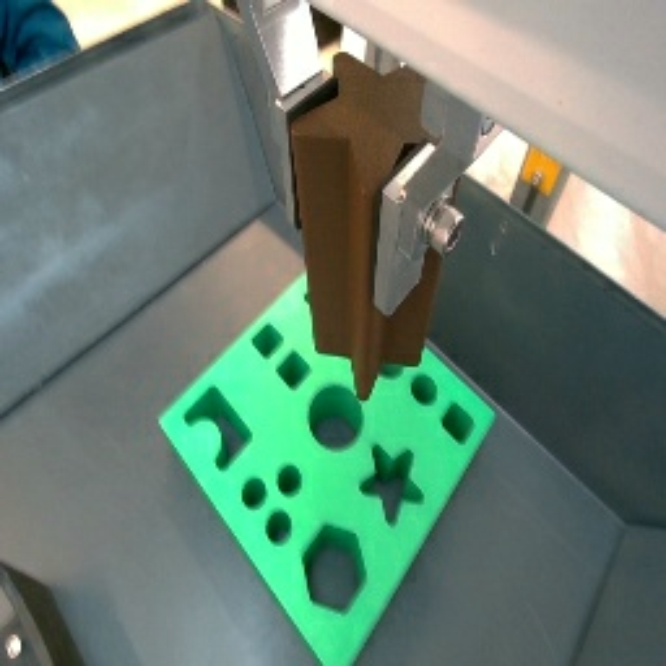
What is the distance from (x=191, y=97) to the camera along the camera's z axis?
51.8 centimetres

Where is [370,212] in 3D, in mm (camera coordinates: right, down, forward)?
(13, -26, 116)

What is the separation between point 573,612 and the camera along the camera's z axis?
0.365 metres

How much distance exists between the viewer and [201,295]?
511 mm

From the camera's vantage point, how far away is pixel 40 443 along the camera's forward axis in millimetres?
419

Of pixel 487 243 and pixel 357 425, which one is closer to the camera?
pixel 487 243

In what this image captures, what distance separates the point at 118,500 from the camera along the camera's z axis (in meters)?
0.396

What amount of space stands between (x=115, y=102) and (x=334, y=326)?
432mm

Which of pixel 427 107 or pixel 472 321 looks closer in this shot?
pixel 427 107

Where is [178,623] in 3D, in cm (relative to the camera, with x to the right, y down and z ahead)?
(-12.9, 19.0, 35.1)

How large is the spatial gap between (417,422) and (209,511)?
212mm

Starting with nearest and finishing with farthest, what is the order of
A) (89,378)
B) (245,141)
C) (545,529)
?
(545,529)
(89,378)
(245,141)

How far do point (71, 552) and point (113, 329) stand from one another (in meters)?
0.194

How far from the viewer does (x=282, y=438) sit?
0.379 m

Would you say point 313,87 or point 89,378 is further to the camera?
point 89,378

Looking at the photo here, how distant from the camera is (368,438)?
382 mm

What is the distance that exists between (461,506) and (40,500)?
416mm

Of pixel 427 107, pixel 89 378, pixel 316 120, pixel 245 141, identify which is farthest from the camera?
pixel 245 141

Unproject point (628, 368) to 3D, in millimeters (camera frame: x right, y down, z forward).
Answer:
(256, 22, 340)

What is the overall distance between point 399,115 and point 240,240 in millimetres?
456

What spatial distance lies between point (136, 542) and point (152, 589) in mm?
37

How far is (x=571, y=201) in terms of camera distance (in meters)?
0.610

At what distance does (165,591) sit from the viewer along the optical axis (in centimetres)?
36.2
